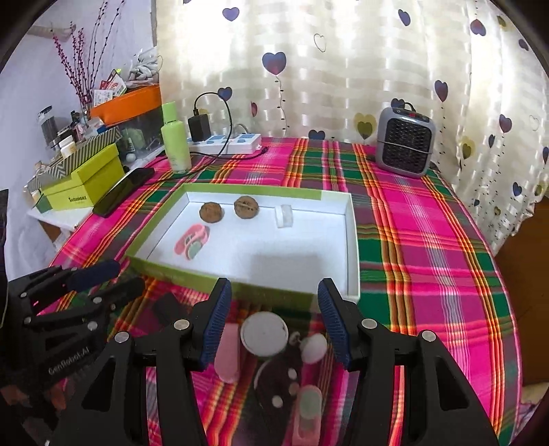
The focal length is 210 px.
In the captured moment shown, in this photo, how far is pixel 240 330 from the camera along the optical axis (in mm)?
153

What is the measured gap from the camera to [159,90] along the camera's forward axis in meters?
0.451

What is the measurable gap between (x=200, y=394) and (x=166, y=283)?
0.408ft

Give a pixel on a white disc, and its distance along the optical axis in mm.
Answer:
[264, 335], 137 mm

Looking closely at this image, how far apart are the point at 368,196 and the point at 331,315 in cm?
25.9

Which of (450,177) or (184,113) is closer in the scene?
(450,177)

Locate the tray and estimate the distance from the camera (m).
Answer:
(353, 240), 0.202 m

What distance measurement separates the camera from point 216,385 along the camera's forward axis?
0.132 metres

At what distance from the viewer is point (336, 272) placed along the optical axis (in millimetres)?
208

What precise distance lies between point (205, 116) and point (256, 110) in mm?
142

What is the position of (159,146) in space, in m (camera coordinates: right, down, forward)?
(-0.368, -0.272, 0.576)

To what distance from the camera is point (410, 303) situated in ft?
0.557

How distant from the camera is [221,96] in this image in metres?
0.520

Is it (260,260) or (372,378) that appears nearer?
(372,378)

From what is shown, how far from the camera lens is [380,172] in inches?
14.57

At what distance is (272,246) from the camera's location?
9.40 inches

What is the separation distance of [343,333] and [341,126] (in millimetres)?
560

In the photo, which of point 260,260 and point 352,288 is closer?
point 352,288

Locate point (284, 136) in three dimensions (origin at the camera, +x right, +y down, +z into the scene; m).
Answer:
(0.032, -0.259, 0.546)
